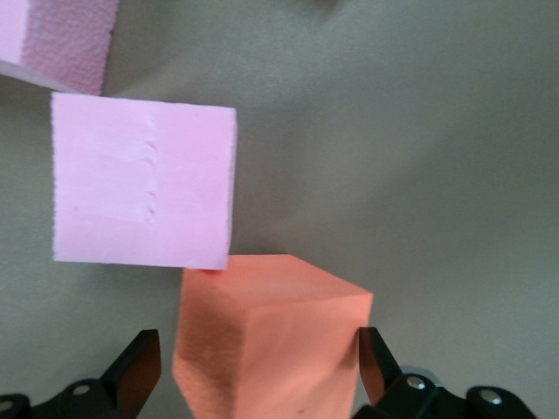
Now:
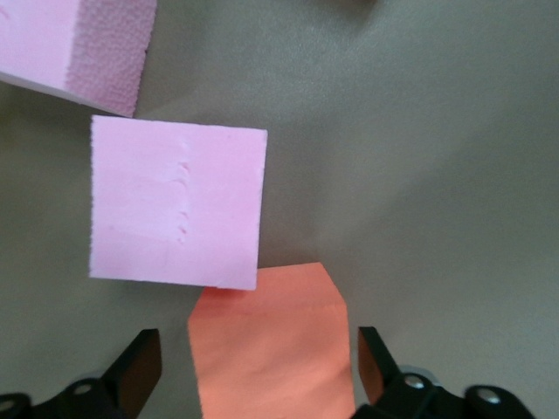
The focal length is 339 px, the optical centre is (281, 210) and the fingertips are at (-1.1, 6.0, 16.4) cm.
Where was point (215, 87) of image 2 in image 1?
[184, 71]
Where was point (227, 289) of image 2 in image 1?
[199, 272]
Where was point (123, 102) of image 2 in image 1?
[87, 84]
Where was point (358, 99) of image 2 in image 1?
[328, 84]
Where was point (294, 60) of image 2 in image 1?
[264, 44]
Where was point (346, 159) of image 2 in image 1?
[318, 143]
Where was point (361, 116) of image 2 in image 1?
[331, 101]
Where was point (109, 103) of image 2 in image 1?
[72, 84]
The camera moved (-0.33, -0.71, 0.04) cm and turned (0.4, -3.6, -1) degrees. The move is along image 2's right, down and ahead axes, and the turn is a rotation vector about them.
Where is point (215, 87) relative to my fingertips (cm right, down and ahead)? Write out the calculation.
Match in image 1: (184, 71)
Lens distortion: small
Without the rotation = (184, 71) rotated by (-0.4, 3.6, 1) degrees = (209, 74)
Parallax in y = 74 - 87 = -13 px
Pixels from centre = 74 - 210 = -136 px
Depth = (focal length · move down - pixels from centre · move ahead) / parallax = (339 · (-0.71) - (-136) · 0.04) / (-13) = (-240.69 - (-5.44)) / (-13) = -235.25 / (-13) = 18.1 cm
Right of the camera = (x - centre x) · depth / focal length = (215 - 281) · 18.1 / 339 = -3.5 cm
Down from the camera = (y - centre y) · depth / focal length = (87 - 210) · 18.1 / 339 = -6.6 cm
Offset = (right, down, depth) - fingertips = (-3.5, -6.6, 18.1) - (-1.1, 6.0, 16.4) = (-2.4, -12.6, 1.7) cm
Is that point where the fingertips would close? no
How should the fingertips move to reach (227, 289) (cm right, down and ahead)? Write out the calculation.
Match in image 1: (199, 272)
Lens distortion: small
Without the rotation = (199, 272) rotated by (-0.4, 3.6, 1) degrees = (220, 272)
Parallax in y = 272 - 289 = -17 px
Pixels from centre = 272 - 210 = 62 px
Depth = (focal length · move down - pixels from centre · move ahead) / parallax = (339 · (-0.71) - 62 · 0.04) / (-17) = (-240.69 - 2.48) / (-17) = -243.17 / (-17) = 14.3 cm
Right of the camera = (x - centre x) · depth / focal length = (227 - 281) · 14.3 / 339 = -2.3 cm
Down from the camera = (y - centre y) · depth / focal length = (289 - 210) · 14.3 / 339 = 3.3 cm
Offset = (right, down, depth) - fingertips = (-2.3, 3.3, 14.3) - (-1.1, 6.0, 16.4) = (-1.2, -2.7, -2.1) cm
Is that point where the fingertips would close? no
